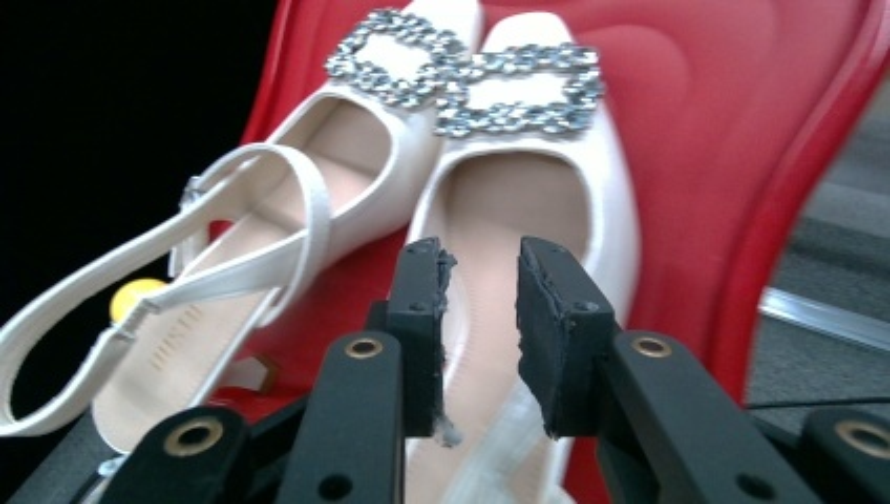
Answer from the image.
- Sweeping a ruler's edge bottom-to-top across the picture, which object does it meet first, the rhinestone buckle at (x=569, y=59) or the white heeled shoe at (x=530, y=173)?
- the white heeled shoe
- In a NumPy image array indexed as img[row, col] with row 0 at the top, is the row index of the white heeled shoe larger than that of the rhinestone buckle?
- yes
